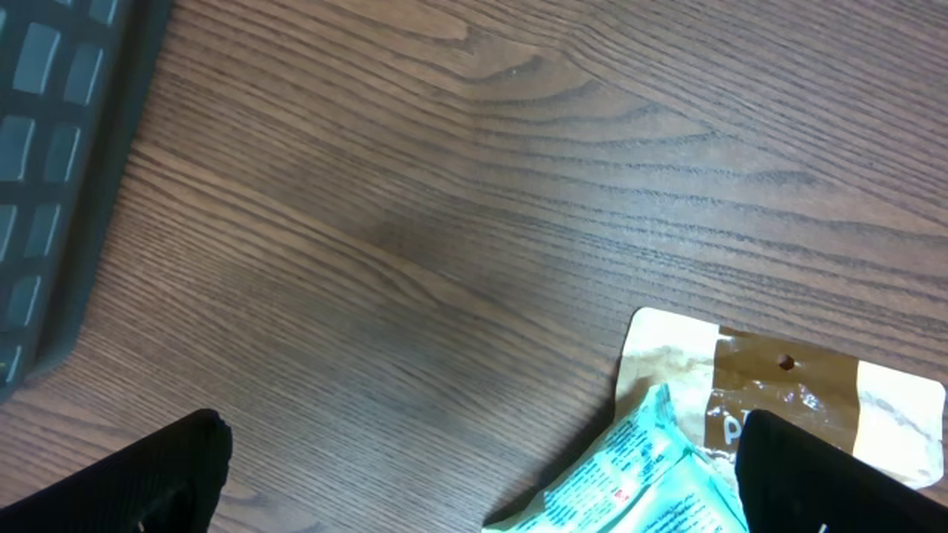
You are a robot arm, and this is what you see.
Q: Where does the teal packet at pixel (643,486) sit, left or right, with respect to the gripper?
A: right
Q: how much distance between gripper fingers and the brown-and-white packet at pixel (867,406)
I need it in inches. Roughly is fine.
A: 10
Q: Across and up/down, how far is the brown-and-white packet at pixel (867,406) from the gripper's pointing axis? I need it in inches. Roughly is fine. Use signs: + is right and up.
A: 8, -4
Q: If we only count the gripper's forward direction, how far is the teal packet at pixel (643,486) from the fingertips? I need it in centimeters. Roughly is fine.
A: 8
